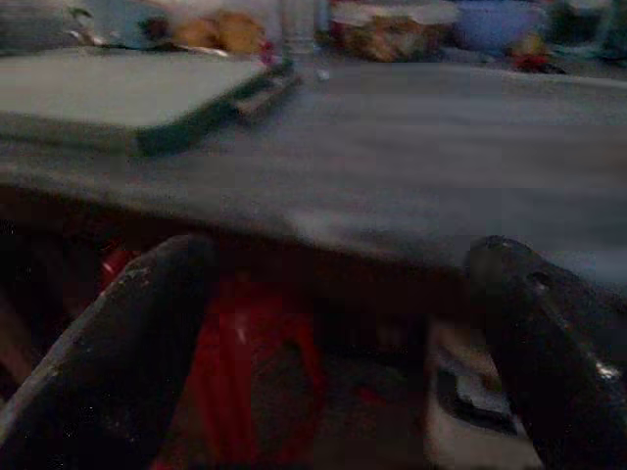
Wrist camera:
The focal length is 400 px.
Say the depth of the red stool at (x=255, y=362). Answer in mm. approximately 575 mm
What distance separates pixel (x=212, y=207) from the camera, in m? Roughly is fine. approximately 0.22 m
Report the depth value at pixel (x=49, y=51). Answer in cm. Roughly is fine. approximately 54 cm
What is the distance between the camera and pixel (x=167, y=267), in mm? approximately 77 mm
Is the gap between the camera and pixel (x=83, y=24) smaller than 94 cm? yep
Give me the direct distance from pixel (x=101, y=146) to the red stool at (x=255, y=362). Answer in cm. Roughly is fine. approximately 39 cm
